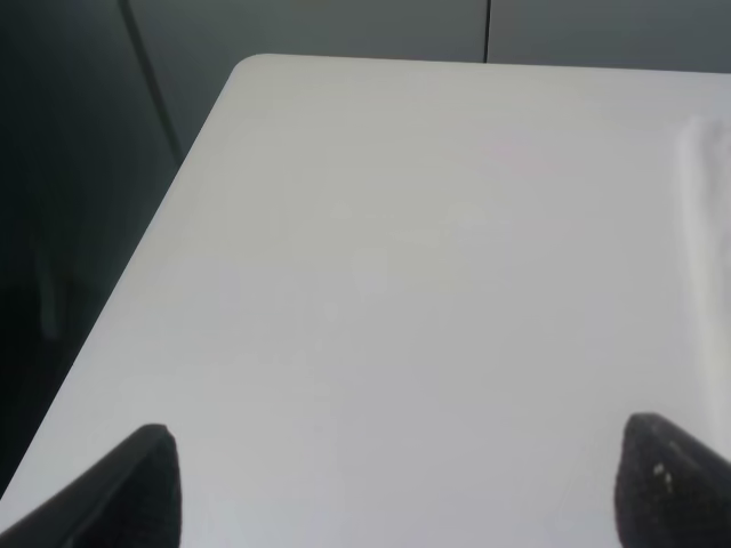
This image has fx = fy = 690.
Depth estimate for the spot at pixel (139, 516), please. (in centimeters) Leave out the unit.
9.7
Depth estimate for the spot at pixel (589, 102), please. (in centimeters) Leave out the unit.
62.7
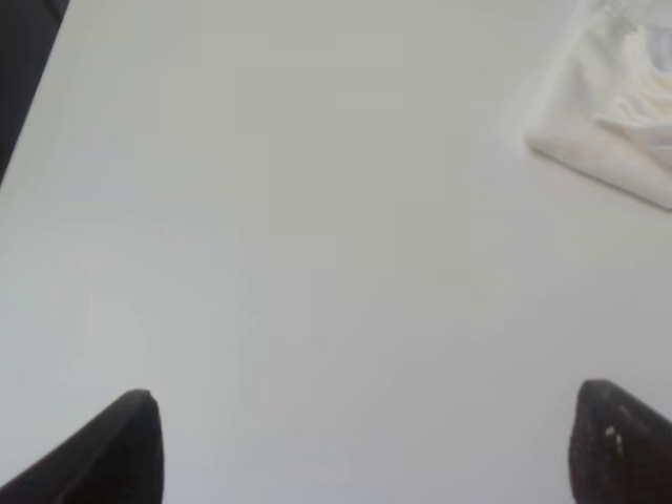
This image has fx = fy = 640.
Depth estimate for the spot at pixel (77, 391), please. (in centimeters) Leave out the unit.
39.6
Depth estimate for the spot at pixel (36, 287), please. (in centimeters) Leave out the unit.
43.0
